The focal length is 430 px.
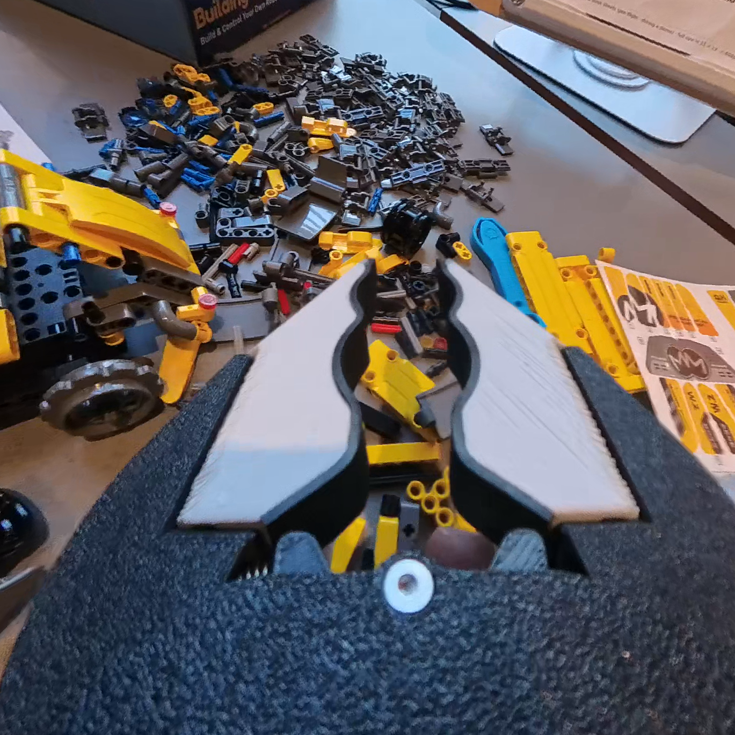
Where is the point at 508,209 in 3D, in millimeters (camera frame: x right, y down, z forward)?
(104, -118, 290)

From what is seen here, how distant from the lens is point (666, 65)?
0.903 ft

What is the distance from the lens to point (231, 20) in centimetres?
32.5

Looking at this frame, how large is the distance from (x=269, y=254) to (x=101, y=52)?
0.245m

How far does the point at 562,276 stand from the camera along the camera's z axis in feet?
0.796

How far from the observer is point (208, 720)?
4.9 cm

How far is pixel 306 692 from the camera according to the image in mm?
49

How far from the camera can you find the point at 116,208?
0.593 feet

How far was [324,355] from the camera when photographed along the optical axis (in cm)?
9.6

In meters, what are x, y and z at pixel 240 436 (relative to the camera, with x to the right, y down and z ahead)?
(-0.021, 0.011, 0.080)

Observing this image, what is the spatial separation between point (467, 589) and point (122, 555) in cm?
4.6

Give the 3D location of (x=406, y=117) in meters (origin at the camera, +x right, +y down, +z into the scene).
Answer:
(0.032, -0.194, 0.304)

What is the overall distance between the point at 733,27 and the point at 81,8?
1.645 feet

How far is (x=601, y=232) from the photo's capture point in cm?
28.7

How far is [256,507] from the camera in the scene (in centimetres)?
7.0
